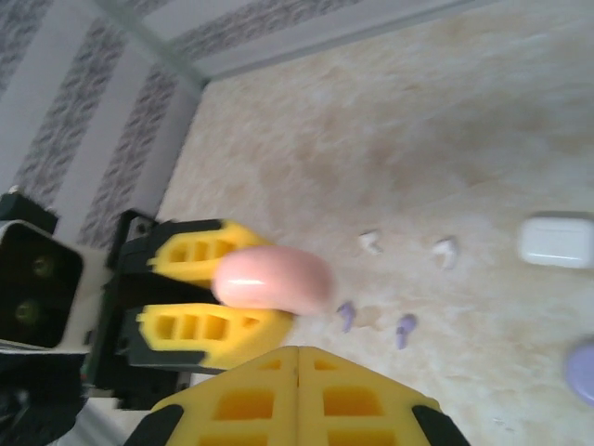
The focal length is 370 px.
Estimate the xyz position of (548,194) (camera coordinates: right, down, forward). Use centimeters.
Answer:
(24.6, -3.1, 35.2)

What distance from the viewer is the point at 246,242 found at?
0.163 meters

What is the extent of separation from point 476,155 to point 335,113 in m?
0.230

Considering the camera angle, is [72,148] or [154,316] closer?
[154,316]

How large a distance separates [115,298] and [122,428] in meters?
0.555

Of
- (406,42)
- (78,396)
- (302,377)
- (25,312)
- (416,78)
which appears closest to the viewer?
(302,377)

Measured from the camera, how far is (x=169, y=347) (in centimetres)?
15.0

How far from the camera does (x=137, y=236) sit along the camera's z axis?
0.199 m

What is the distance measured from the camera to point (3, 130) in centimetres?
61.1

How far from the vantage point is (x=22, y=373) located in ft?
0.733

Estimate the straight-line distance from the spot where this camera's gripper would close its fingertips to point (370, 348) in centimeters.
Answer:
33.5

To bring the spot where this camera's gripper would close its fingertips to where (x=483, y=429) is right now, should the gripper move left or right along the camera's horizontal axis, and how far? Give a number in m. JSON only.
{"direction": "right", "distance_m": 0.163}

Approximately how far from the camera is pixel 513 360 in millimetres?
323

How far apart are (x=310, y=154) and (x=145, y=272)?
42.4cm

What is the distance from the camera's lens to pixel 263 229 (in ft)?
1.859

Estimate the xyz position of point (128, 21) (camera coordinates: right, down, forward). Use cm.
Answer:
(-34.7, -42.1, 74.2)

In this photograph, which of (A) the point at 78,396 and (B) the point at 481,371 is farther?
(B) the point at 481,371

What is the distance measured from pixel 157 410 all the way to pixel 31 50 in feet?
2.616

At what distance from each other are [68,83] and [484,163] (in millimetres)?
726

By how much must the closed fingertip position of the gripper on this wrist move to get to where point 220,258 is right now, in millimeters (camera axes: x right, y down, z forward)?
(-35, -21, 70)

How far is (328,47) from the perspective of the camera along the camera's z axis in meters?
0.636

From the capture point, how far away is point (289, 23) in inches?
25.56

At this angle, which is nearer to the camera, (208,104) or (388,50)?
(388,50)

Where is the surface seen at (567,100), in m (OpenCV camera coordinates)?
(0.278, -0.130, 0.372)

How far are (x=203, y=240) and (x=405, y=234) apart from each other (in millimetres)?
307

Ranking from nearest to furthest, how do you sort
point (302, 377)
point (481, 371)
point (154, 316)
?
point (302, 377), point (154, 316), point (481, 371)

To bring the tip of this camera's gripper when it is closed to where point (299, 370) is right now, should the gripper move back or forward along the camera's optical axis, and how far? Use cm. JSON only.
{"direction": "back", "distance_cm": 1.7}
